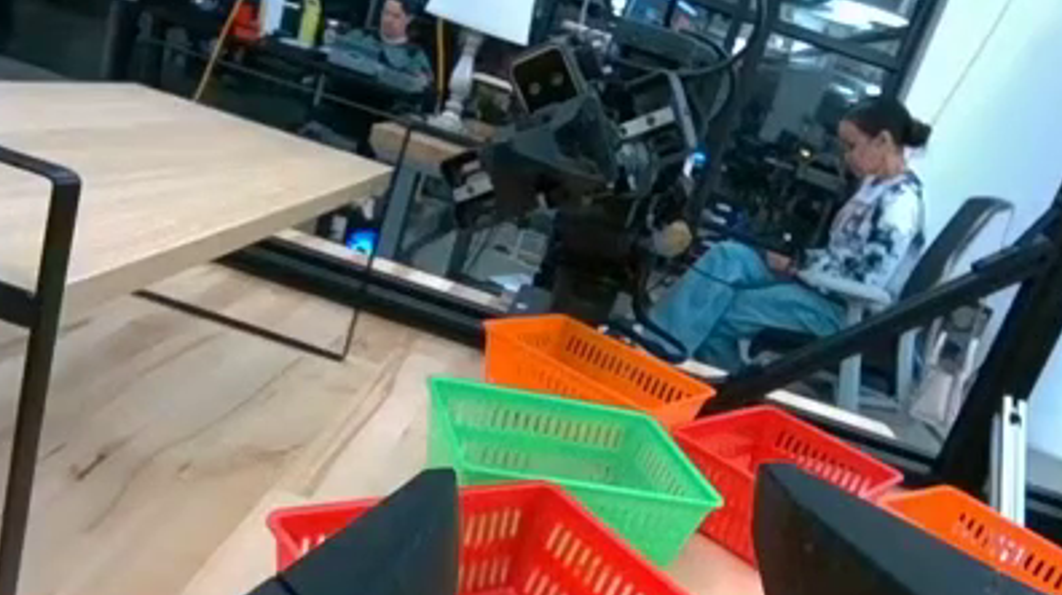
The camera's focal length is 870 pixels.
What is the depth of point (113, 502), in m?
0.42
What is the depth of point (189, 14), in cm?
401.0
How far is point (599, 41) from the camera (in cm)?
65.9
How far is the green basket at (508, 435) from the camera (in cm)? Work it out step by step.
Real size ≈ 17.6 cm
Edges: (433, 398), (710, 513)
Apparent size = √((710 − 433)² + (513 − 398)²) = 300 px
Distance = focal length × real size / apparent size = 870 × 17.6 / 300 = 51.0 cm
